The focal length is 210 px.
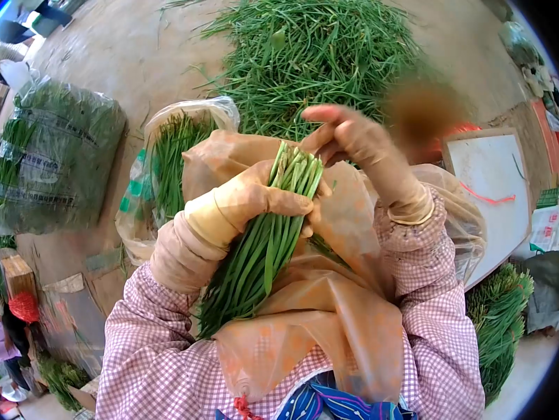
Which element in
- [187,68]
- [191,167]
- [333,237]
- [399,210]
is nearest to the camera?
[399,210]

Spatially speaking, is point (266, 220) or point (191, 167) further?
point (191, 167)

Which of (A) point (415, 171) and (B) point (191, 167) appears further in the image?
(A) point (415, 171)

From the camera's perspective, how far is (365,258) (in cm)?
35.9

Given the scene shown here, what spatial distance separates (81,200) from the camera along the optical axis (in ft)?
1.81

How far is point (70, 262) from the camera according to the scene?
2.372ft

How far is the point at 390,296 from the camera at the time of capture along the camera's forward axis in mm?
317

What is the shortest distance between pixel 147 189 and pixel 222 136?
0.55 m

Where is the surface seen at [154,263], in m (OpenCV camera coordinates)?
(-0.152, 0.066, 0.223)

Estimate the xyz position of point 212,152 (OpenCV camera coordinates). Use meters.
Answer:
(-0.092, -0.079, 0.278)

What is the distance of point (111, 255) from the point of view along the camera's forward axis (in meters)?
0.70

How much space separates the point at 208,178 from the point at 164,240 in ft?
0.35

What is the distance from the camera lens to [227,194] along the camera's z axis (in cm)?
20.6

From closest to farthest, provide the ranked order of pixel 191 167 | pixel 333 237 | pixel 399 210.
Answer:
pixel 399 210 → pixel 191 167 → pixel 333 237

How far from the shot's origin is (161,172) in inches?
27.21

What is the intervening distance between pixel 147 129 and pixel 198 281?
659 millimetres

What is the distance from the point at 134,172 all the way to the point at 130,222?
0.605ft

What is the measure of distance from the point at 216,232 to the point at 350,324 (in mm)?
172

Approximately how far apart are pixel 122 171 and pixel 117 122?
0.21 meters

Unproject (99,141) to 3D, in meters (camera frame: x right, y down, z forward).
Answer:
(-0.658, -0.261, 0.551)

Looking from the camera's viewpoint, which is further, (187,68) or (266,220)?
(187,68)

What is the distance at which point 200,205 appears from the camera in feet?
0.70

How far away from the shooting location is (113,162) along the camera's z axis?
0.71 metres
